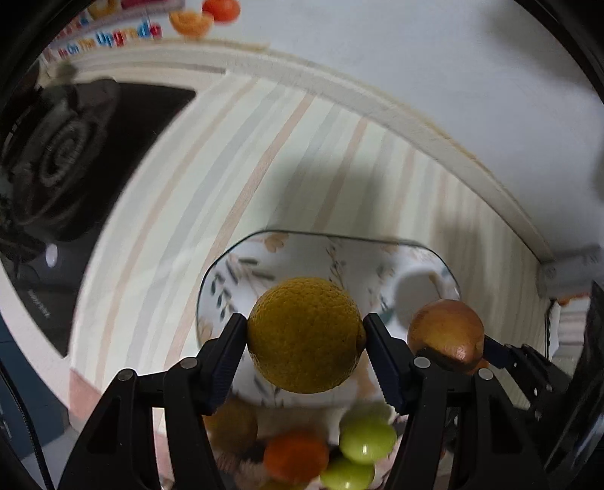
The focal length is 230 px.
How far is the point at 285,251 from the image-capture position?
21.1cm

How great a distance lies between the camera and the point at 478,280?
0.890 ft

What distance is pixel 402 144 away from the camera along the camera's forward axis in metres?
0.28

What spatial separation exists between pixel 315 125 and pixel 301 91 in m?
0.07

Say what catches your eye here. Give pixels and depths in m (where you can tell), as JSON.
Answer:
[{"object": "yellow lemon", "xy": [306, 334], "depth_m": 0.095}, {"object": "floral glass dish", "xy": [340, 253]}]

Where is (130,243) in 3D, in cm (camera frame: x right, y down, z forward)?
(-18.8, -1.4, 19.9)

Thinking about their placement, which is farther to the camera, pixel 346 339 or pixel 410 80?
pixel 410 80

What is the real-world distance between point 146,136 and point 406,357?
0.34 m

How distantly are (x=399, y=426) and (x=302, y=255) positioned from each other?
0.25 metres

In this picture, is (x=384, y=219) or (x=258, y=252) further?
(x=384, y=219)

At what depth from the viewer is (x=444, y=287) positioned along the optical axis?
23.2 centimetres

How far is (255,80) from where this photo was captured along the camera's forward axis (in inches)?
10.17

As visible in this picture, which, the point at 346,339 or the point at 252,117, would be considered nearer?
the point at 346,339

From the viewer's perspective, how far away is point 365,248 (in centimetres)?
21.8

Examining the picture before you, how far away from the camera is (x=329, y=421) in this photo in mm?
206

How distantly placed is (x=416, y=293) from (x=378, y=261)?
0.210ft

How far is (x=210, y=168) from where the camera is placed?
0.23 m

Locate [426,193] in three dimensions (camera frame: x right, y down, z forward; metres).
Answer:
(0.165, -0.084, 0.274)
